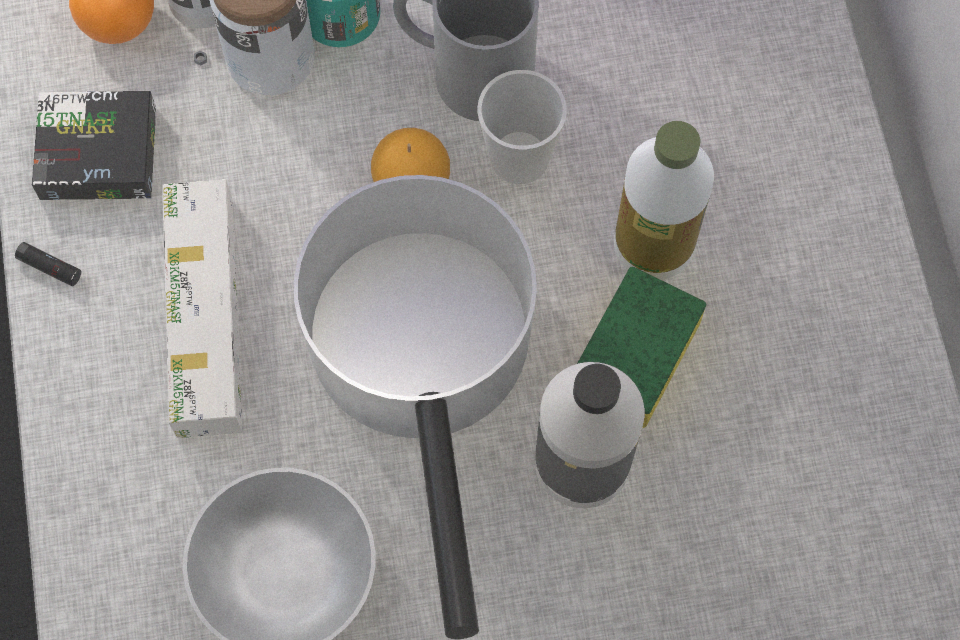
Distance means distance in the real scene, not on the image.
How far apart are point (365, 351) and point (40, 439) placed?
9.67 inches

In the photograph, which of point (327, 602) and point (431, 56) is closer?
point (327, 602)

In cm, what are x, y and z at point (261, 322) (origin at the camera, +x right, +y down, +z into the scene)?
(-16.4, 0.2, 135.7)

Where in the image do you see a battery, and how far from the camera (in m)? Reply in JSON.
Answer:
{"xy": [48, 264], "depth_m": 1.358}

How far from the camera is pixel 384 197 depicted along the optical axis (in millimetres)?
1314

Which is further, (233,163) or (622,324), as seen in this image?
(233,163)

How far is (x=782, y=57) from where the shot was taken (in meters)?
1.44

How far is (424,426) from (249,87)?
34.5 cm

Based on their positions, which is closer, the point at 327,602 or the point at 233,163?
the point at 327,602

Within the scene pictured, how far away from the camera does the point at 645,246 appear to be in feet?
4.32

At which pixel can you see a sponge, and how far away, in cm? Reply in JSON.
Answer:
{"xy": [646, 333], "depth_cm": 131.2}

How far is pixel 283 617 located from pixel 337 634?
0.05 metres

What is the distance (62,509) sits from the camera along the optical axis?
1.30 m

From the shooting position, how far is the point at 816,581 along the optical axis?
1287mm

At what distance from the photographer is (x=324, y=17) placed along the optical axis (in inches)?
54.82

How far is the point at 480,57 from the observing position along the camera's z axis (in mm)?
1322

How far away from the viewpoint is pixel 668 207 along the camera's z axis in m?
1.25

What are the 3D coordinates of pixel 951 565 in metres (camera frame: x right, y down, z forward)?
(0.336, 0.175, 1.292)

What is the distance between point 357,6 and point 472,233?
0.651ft
